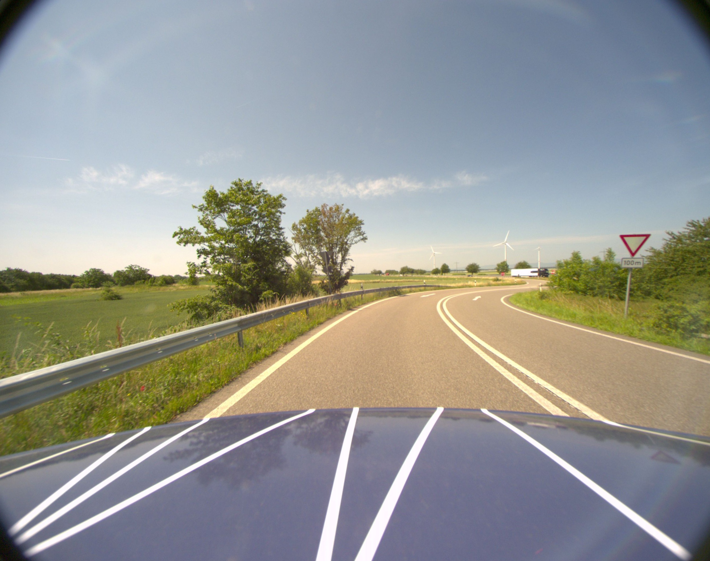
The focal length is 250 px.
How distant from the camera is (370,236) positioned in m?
22.6

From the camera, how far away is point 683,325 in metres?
6.05

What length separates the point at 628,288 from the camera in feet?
75.7

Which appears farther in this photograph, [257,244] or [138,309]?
[138,309]

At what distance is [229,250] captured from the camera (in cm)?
1129

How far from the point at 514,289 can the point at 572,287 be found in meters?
11.4

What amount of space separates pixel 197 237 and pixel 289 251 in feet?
17.8

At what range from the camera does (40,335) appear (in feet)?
70.0

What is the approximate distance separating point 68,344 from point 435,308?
2620cm

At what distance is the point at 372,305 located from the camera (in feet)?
51.0

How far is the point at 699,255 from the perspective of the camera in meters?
23.5

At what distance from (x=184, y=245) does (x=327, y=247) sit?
15180mm

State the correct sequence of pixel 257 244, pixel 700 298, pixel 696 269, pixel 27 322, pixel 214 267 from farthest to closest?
pixel 27 322 > pixel 696 269 > pixel 700 298 > pixel 257 244 > pixel 214 267

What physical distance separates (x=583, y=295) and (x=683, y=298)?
6.69 meters

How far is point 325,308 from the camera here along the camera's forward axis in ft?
38.1

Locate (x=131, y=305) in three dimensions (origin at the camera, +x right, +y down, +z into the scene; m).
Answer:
(-37.47, 3.75, 41.45)

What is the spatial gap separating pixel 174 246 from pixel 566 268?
109 ft

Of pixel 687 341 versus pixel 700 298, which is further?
pixel 700 298

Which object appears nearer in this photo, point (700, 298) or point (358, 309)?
point (358, 309)

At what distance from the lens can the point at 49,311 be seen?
36.4 meters

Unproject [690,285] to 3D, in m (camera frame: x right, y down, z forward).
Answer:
(31.22, 0.25, 23.26)

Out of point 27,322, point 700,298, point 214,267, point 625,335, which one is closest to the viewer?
point 625,335

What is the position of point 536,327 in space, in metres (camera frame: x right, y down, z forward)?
(6.42, 1.57, 8.89)
